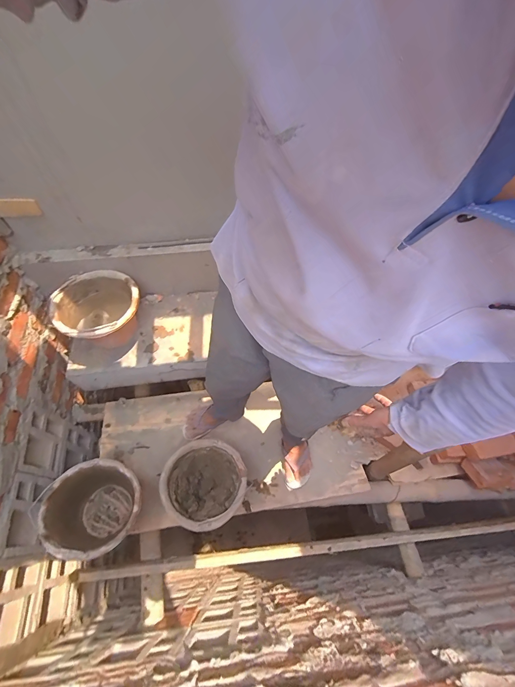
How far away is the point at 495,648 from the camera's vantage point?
47.0 cm

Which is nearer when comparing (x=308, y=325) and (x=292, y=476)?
(x=308, y=325)

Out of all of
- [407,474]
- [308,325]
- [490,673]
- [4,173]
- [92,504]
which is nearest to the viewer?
[308,325]

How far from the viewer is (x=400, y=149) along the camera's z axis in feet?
0.50

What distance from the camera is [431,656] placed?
0.48 m

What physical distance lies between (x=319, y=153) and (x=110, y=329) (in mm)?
823

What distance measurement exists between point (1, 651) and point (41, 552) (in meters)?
0.20

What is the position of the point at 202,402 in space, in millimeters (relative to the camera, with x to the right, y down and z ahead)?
(-215, 231, 1176)

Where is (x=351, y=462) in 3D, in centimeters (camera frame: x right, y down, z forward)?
(34.1, 43.2, 109.5)

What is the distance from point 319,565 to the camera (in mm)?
1416

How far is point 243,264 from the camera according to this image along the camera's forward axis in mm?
365

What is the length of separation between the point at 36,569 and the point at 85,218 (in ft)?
3.25

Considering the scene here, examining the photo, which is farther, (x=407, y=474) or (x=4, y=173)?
(x=407, y=474)

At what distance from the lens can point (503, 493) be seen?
40.97 inches

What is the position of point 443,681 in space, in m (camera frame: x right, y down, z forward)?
(0.253, 0.460, 0.409)

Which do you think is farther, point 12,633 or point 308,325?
point 12,633

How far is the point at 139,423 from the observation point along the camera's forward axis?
1127 mm

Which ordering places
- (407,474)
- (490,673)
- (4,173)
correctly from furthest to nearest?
(407,474) > (4,173) > (490,673)

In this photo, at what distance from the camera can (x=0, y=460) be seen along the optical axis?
760 millimetres

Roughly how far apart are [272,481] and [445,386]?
2.575ft

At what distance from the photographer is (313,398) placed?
513 mm

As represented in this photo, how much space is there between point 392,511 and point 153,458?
0.90 metres

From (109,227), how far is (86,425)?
78.3 cm
